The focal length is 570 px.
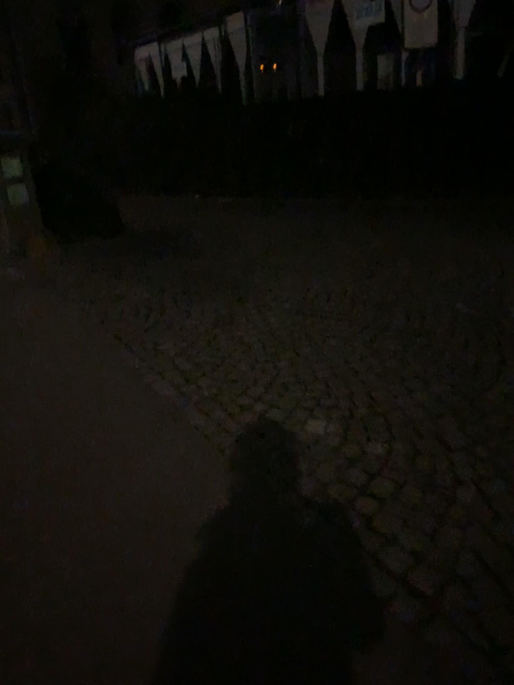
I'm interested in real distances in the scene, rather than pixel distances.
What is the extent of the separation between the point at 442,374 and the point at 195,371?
1.22m

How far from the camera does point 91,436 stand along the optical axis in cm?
243

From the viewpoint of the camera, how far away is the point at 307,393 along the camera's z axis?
104 inches

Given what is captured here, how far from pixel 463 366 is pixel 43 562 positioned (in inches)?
80.3

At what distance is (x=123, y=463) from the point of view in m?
2.24

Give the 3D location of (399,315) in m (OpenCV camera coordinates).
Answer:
(0.87, -0.12, 3.45)

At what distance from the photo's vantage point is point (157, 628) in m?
1.56

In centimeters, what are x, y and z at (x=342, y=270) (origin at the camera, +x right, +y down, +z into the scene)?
(67, -50, 441)

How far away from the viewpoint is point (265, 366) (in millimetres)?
2922

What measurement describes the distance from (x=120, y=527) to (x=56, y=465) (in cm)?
50

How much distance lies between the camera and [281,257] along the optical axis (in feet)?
15.9

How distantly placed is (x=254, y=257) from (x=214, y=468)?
2960 millimetres

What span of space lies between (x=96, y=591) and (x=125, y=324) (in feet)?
6.84

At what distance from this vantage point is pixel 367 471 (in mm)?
2115

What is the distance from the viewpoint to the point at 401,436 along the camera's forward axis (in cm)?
229

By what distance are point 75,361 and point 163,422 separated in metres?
0.90

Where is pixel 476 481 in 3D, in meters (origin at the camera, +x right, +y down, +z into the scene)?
(0.78, 0.52, 2.01)

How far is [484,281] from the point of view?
3938 mm
